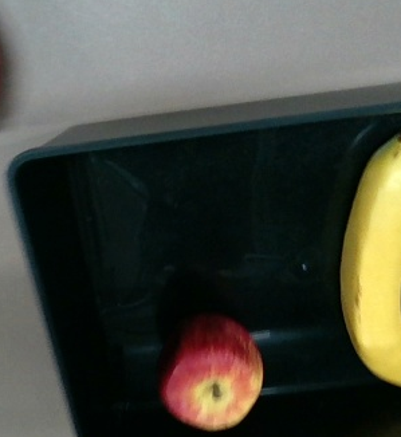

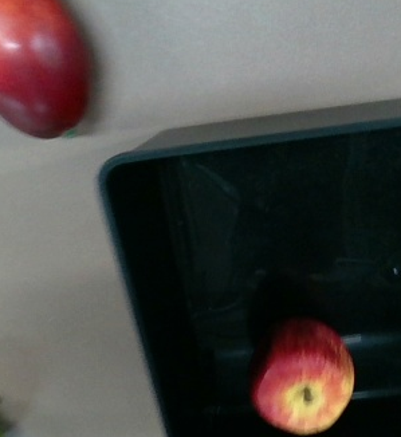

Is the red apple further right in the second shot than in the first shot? Yes.
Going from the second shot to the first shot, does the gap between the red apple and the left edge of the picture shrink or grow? Shrink.
